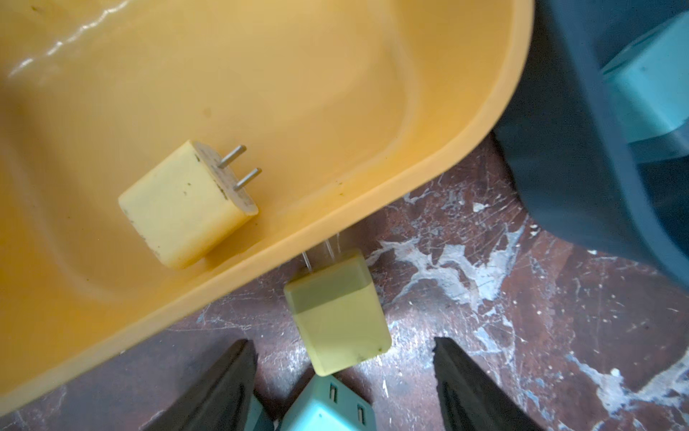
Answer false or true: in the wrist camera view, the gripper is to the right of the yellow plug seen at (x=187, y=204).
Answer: true
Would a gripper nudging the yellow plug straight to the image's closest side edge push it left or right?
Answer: left
